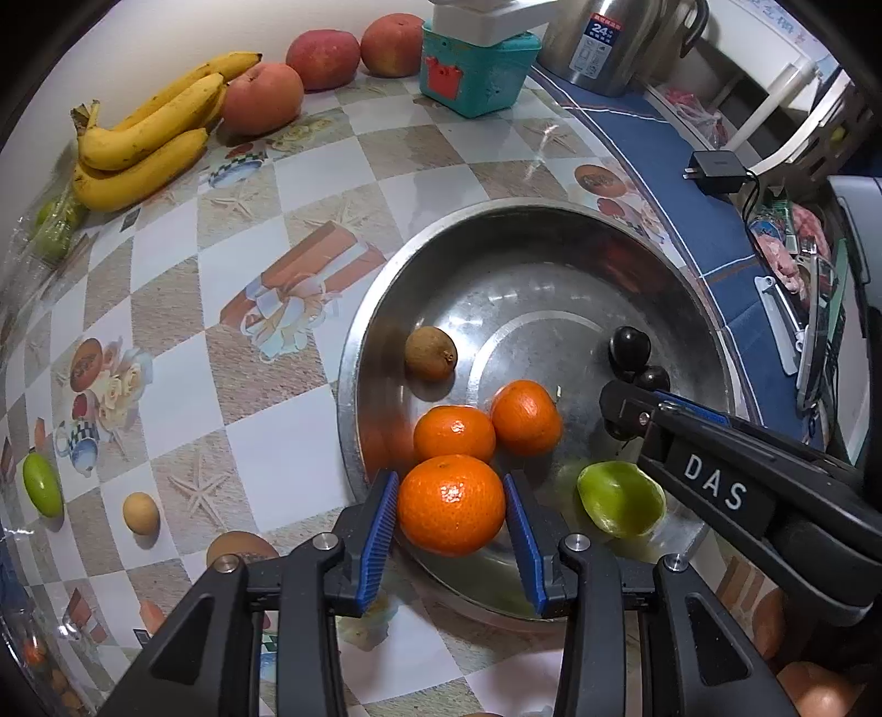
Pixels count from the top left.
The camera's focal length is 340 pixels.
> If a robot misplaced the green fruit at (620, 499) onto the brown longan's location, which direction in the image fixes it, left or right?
right
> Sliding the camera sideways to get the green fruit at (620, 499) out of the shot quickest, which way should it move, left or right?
left
